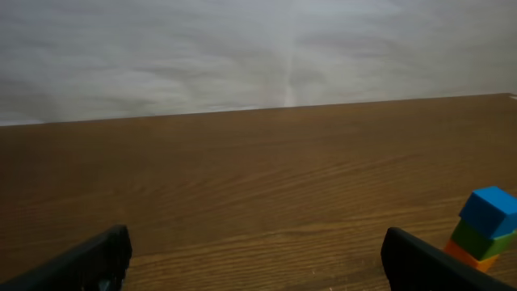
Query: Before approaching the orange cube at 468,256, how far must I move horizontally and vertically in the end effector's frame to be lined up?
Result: right 17.9cm, down 10.9cm
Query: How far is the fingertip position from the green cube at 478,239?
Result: approx. 22.3cm
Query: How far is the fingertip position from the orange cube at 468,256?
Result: approx. 23.1cm
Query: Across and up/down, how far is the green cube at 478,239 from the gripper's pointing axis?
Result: right 17.9cm, down 8.9cm
